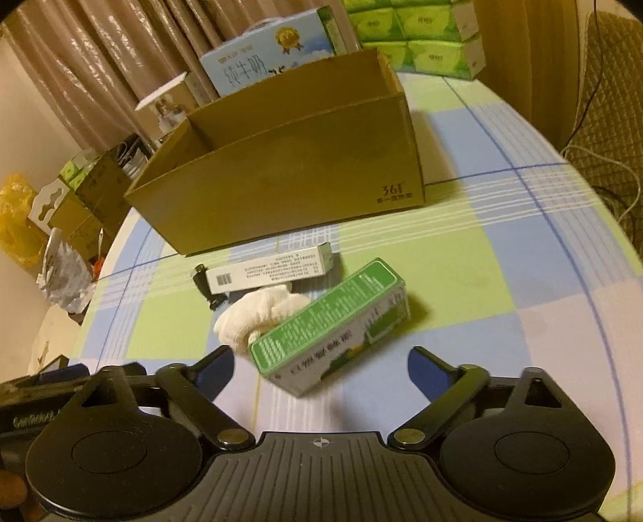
**Which one is closer up, the green carton near (333, 329) or the long white carton near (273, 269)?**
the green carton

**Which one is closer up, the white cloth or the open cardboard box?**
the white cloth

**I'm curious how long the green carton near (333, 329) is. No need to be exact.**
4 in

